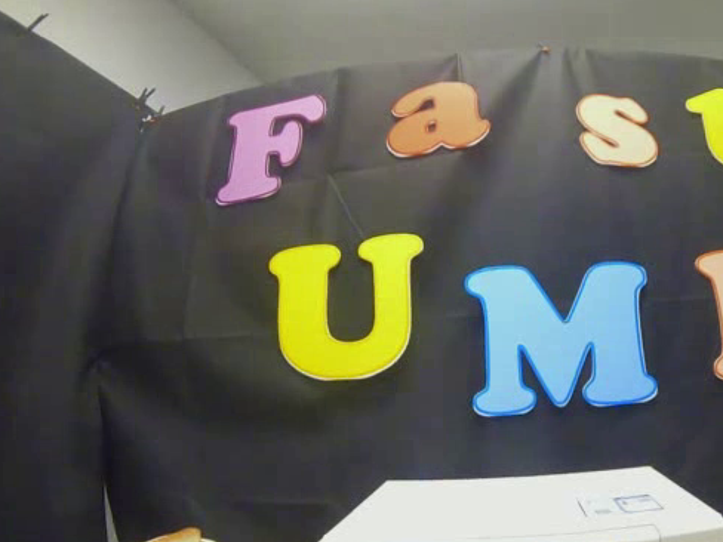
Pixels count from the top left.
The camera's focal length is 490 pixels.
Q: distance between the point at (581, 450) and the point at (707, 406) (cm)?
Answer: 26.0 centimeters
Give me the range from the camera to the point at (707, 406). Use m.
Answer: 0.672 meters
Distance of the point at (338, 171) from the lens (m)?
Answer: 1.074 meters
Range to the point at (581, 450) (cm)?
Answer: 71.9 centimeters
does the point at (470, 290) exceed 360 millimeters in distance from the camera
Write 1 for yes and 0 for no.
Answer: 1
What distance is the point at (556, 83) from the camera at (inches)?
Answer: 40.7 inches
